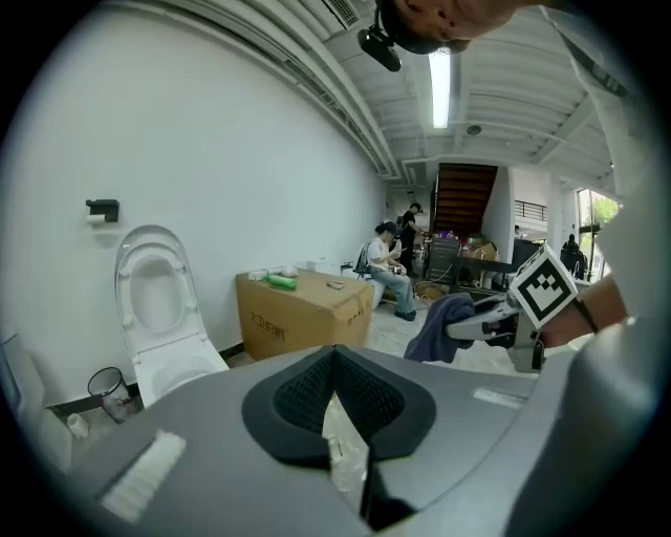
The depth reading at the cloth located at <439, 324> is 0.7 feet.
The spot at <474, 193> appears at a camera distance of 9.0 feet.
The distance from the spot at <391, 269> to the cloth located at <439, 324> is 6.0 feet.
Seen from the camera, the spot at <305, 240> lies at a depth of 5.3 feet.
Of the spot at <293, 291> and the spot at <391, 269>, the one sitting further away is the spot at <391, 269>.
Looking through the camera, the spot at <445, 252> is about 8.4 feet away.
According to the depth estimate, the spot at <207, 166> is 2.3 feet from the camera.
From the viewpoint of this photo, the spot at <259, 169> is 3.4 feet away.
